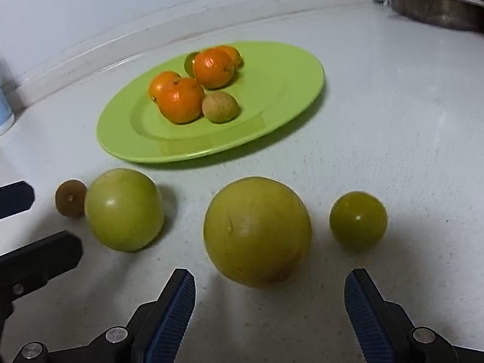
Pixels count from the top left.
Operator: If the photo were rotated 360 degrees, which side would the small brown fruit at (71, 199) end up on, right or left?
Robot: Left.
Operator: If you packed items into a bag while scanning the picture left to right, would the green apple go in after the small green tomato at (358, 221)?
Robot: No.
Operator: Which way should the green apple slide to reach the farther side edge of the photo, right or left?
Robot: Right.
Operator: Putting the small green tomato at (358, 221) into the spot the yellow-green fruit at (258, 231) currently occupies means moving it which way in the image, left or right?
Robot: Left.
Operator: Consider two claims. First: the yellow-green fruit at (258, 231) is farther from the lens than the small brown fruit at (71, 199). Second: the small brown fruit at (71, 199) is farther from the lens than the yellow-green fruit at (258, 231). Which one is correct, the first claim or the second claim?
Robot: The second claim.
